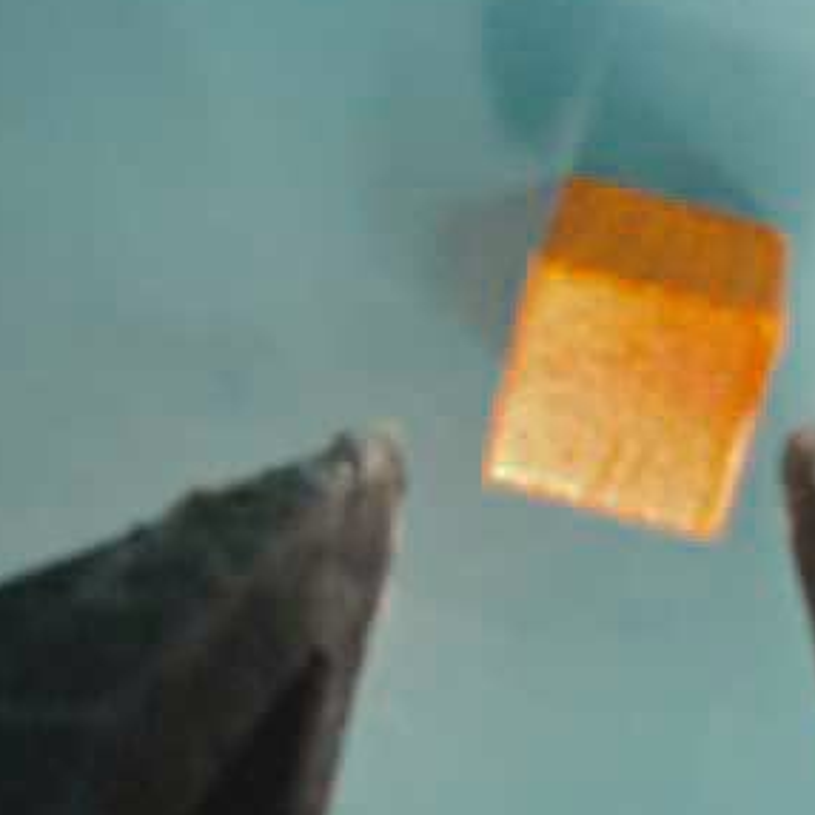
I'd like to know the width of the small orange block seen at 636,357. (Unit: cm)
2.5 cm
